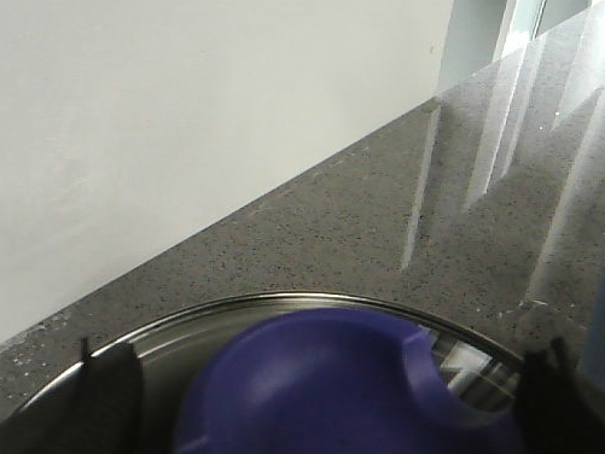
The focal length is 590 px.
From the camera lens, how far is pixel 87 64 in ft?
1.10

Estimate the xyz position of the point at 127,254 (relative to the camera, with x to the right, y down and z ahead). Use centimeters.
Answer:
(-12.3, 1.9, 42.6)

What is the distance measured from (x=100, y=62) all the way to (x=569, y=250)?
0.38 metres

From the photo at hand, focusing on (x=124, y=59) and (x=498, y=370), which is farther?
(x=124, y=59)

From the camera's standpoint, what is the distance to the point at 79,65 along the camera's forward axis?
33.1 centimetres

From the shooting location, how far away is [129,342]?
0.17 metres

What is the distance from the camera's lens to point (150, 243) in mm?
441

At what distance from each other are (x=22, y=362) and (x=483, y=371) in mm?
297

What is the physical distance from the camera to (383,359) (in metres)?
0.11

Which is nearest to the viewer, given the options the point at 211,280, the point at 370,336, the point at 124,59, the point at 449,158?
the point at 370,336

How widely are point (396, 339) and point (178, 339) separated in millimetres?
81

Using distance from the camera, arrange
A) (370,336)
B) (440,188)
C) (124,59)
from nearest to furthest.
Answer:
(370,336)
(124,59)
(440,188)

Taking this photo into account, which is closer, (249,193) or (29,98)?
(29,98)

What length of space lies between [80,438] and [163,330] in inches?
3.62

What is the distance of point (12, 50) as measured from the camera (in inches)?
11.82

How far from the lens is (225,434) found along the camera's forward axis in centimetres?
9.1

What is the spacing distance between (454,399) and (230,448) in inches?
1.51

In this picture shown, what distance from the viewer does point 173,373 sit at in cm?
16.0

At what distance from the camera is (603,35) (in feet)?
3.33

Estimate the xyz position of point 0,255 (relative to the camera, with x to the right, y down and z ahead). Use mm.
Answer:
(-171, 16, 348)

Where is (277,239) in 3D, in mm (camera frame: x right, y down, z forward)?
(-20, 10, 475)

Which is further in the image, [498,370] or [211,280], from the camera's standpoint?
[211,280]
